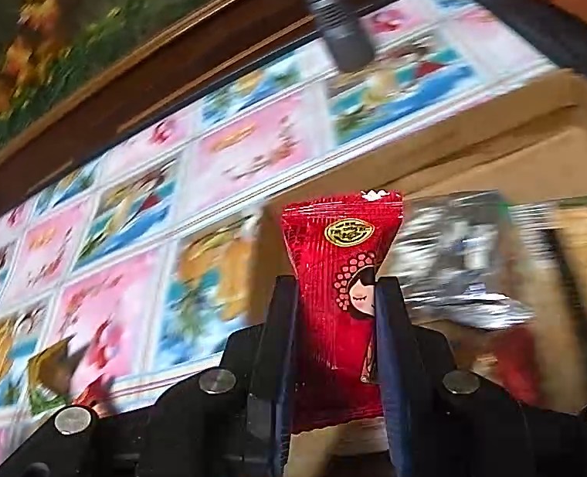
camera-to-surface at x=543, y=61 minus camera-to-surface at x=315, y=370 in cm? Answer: Around 18.5 centimetres
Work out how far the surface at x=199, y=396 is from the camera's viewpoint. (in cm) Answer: Around 8.1 centimetres
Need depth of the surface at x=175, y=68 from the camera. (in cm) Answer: Around 119.2 centimetres
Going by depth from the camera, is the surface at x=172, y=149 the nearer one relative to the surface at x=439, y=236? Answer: No
